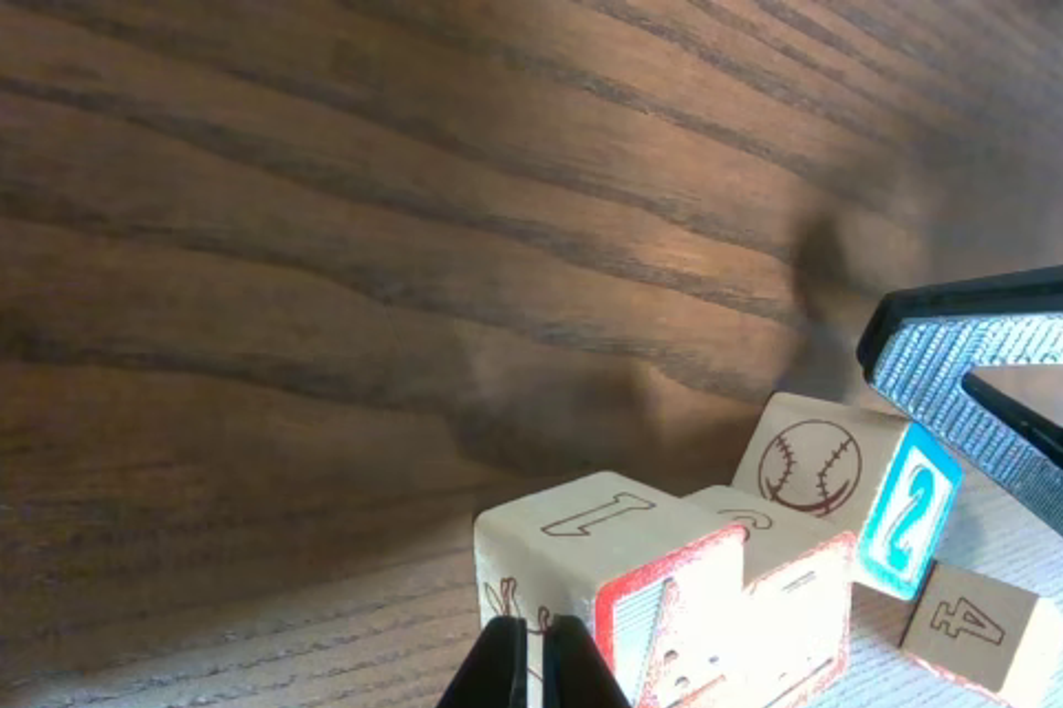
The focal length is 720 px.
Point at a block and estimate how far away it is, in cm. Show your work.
Location: (845, 464)
Edge pixels: (753, 441), (941, 528)
Size in pixels = sqrt((941 - 753)**2 + (528 - 441)**2) = 207 px
True size ~ 4.1 cm
Depth = focal length * true size / size in pixels = 720 * 4.1 / 207 = 14.3 cm
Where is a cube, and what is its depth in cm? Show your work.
Location: (605, 552)
Edge pixels: (476, 572), (724, 627)
Size in pixels = sqrt((724 - 476)**2 + (627 - 572)**2) = 254 px
True size ~ 3.8 cm
Depth = focal length * true size / size in pixels = 720 * 3.8 / 254 = 10.8 cm
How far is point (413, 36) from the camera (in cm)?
9.4
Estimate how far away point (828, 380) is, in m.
0.17
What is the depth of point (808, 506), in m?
0.14
